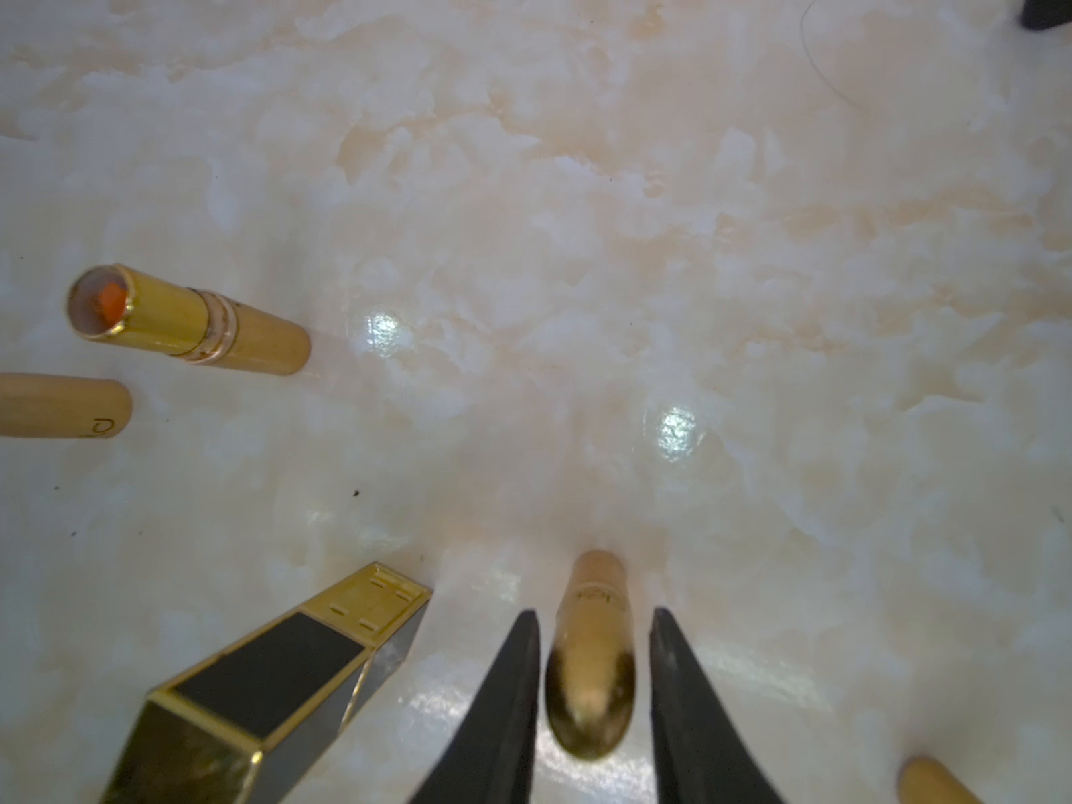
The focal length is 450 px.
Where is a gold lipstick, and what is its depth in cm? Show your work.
Location: (587, 668)
Edges: (550, 654), (634, 656)
Size in the image = sqrt((634 - 550)**2 + (656 - 654)**2) = 84 px
Actual size ~ 1.6 cm
Depth = focal length * actual size / size in the image = 450 * 1.6 / 84 = 8.6 cm
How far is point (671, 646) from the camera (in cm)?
8.4
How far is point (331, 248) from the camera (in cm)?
15.9
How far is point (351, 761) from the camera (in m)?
0.14
